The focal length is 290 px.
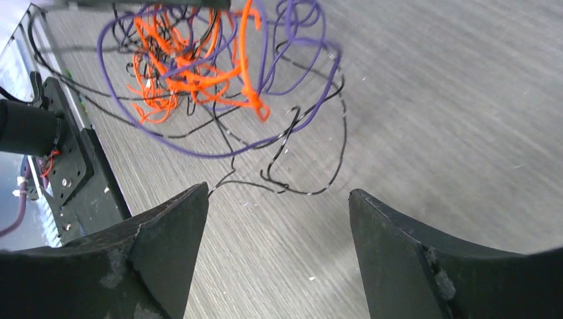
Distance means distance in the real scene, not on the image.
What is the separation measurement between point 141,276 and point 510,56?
21.6 centimetres

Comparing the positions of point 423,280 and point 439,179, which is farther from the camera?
point 439,179

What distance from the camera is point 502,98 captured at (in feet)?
0.545

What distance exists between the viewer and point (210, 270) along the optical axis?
0.793 ft

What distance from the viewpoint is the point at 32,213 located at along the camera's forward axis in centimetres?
39.0

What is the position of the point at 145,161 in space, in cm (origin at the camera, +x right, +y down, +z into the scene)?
(-14.6, 0.1, 30.3)

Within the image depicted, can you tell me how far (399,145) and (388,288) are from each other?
11.5 centimetres

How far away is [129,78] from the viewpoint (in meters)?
0.340

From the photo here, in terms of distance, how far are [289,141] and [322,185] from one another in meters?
0.045

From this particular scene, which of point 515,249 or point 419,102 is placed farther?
point 419,102

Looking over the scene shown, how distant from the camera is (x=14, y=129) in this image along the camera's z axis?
0.326 m

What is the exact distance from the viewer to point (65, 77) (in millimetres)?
412

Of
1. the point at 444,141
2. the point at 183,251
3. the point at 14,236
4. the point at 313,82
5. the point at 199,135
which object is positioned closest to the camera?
the point at 183,251

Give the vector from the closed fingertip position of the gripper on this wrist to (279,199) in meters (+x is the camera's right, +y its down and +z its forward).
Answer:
(0.000, 0.013, 0.073)

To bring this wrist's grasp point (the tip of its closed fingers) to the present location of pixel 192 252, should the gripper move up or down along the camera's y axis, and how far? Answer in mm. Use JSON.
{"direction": "down", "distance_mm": 23}

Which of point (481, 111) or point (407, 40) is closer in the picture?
point (481, 111)

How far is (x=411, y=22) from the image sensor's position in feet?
0.648

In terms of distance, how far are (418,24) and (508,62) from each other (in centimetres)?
6.0

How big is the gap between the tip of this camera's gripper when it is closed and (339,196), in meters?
0.068

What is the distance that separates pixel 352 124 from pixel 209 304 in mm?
185

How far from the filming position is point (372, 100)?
202 mm

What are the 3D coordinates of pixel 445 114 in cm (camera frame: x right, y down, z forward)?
(10.1, -2.9, 17.9)

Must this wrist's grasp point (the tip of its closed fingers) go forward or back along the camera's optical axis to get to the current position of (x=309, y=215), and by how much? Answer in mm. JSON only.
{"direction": "forward", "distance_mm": 60}

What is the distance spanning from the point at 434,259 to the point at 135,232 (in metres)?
0.080

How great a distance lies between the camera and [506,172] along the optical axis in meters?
0.159

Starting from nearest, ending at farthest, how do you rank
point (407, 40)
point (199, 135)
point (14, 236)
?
point (407, 40), point (199, 135), point (14, 236)

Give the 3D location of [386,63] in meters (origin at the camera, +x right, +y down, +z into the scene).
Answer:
(0.073, -0.068, 0.201)
